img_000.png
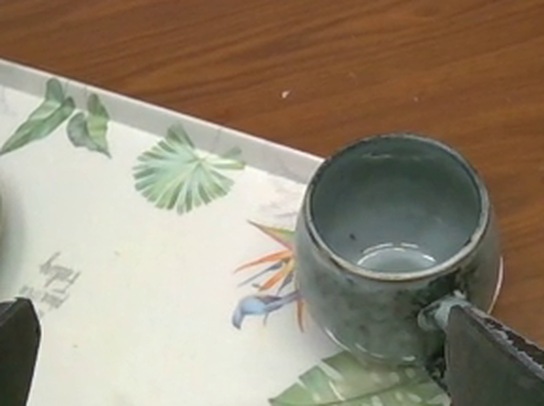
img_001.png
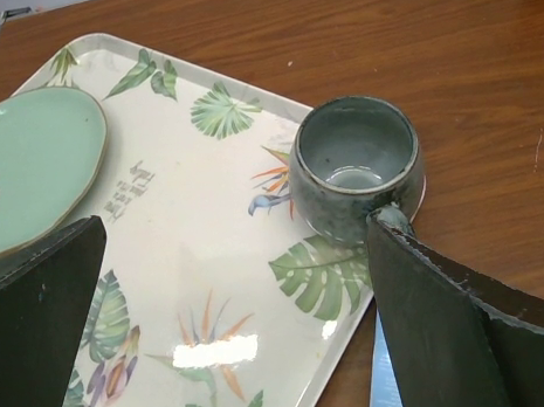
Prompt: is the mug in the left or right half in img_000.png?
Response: right

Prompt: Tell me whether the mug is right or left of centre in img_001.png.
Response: right

